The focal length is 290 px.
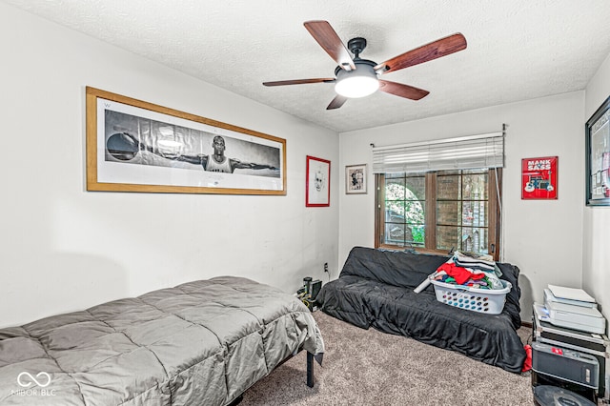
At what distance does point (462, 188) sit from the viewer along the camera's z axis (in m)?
3.58

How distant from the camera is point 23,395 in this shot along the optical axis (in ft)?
3.34

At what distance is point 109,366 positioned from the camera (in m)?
1.22

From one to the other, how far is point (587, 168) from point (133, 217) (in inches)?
153

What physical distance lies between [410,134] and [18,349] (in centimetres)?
407

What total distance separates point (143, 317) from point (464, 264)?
285cm

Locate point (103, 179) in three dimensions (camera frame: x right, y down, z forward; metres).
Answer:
(-1.40, -0.16, 2.03)

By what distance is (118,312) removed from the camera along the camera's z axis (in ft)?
5.99

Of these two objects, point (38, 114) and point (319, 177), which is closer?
point (38, 114)

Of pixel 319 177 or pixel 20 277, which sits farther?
pixel 319 177

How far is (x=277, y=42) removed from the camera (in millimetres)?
1997

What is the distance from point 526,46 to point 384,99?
50.4 inches

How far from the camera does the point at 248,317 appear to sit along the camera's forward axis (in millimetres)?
1771

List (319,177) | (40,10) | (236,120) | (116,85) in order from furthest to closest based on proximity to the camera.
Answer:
1. (319,177)
2. (236,120)
3. (116,85)
4. (40,10)

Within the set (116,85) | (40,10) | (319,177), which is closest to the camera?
(40,10)

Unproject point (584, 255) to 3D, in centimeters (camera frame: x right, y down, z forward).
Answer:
(265, 50, 278)

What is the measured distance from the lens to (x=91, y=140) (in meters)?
1.97

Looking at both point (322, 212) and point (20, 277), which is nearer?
point (20, 277)

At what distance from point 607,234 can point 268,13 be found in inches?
108

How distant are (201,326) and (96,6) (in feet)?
6.17

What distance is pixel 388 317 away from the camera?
297cm

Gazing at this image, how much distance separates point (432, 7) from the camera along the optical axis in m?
1.62

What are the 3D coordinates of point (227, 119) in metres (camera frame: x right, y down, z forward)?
(-0.77, -0.82, 2.90)
